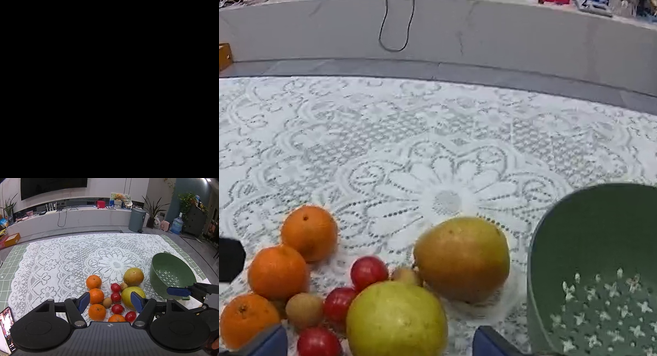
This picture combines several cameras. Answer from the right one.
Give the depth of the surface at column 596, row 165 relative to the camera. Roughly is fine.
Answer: 45 centimeters
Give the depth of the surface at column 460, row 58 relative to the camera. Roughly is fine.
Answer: 174 centimeters
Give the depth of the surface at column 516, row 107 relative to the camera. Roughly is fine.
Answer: 56 centimeters
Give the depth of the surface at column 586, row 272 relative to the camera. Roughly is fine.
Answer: 31 centimeters
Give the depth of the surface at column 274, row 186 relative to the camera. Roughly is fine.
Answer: 41 centimeters
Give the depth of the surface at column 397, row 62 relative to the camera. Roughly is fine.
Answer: 179 centimeters
